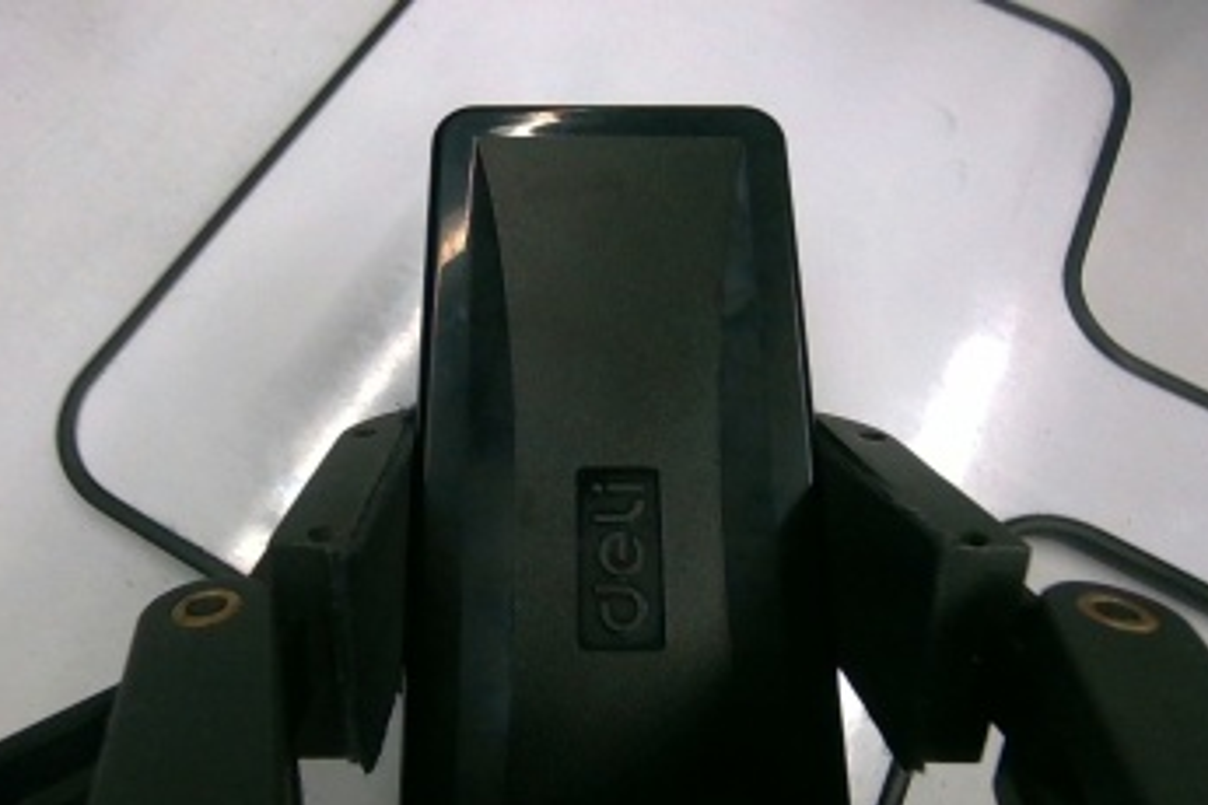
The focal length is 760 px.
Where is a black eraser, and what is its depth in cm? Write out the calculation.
Position in the image: (614, 474)
Edge pixels: (421, 472), (810, 472)
Span in pixels = 810 - 421 = 389 px
True span ≈ 4.3 cm
Depth = focal length · true span / span in pixels = 760 · 4.3 / 389 = 8.4 cm
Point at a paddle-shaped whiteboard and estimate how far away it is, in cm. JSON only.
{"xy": [236, 264], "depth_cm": 15.3}
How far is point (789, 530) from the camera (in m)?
0.083
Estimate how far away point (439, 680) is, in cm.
7.4
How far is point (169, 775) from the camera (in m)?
0.048
